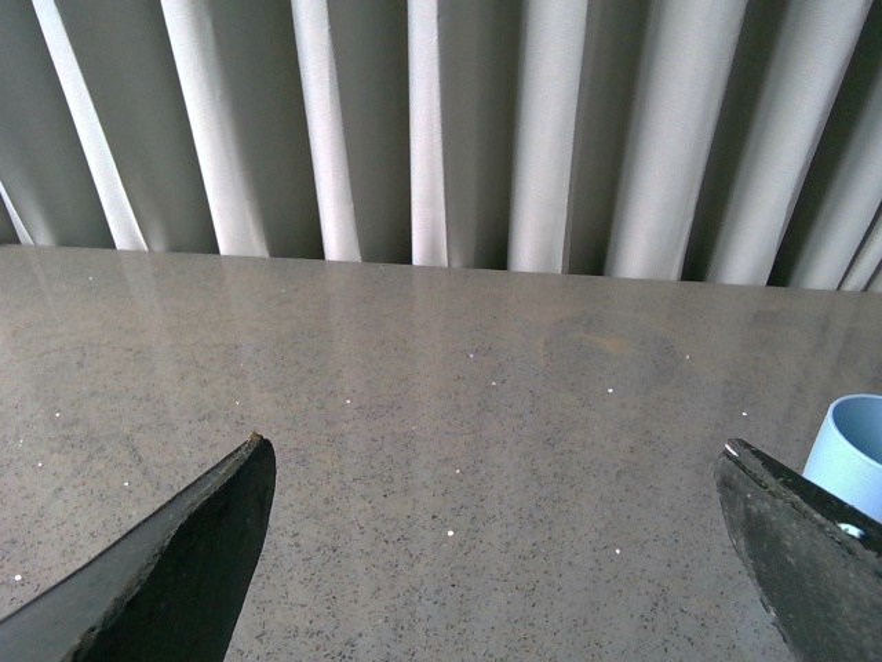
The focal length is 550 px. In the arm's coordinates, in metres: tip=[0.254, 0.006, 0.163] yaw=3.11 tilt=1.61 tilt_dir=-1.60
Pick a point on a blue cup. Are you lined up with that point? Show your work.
Blue cup: at (844, 465)
Where the gripper would land if lowered straight down: below the picture
Gap right in the picture: about 0.226 m
Gap up in the picture: about 0.161 m
Picture right, in the arm's axes = (cos(yaw), sin(yaw)) = (cos(3.11), sin(3.11)) = (-1.000, 0.032)
Picture up, in the arm's axes = (-sin(yaw), cos(yaw)) = (-0.032, -1.000)
Move = gap right * picture right + gap up * picture up = 0.226 * (-1.000, 0.032) + 0.161 * (-0.032, -1.000) = (-0.231, -0.154) m
Goal = tip + move = (0.254, 0.006) + (-0.231, -0.154) = (0.023, -0.148) m
Length of the move = sqrt((-0.231)^2 + (-0.154)^2) = 0.278 m
Lined up (within 0.02 m)? 0.278 >= 0.02, so no
